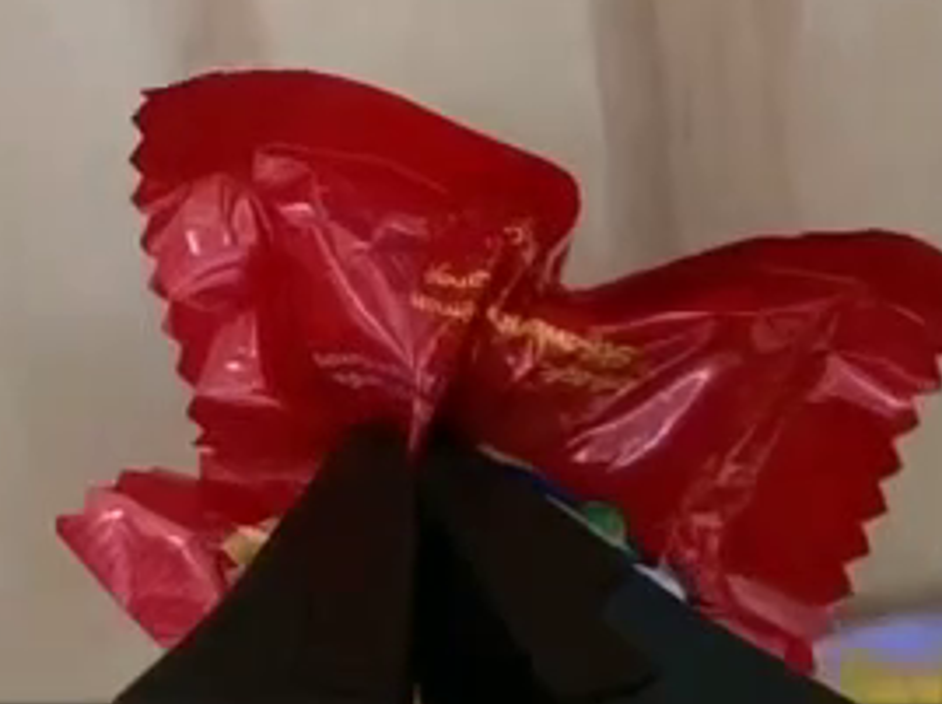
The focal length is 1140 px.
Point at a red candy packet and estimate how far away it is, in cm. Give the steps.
Location: (702, 390)
Edges: (180, 346), (881, 480)
Apparent size = √((881 - 180)² + (480 - 346)²) = 714 px
Real size ≈ 6.4 cm
Distance from the camera = focal length · real size / apparent size = 1140 · 6.4 / 714 = 10.2 cm
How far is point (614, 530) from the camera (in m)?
0.10
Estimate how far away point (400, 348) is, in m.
0.10
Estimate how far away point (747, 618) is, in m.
0.10
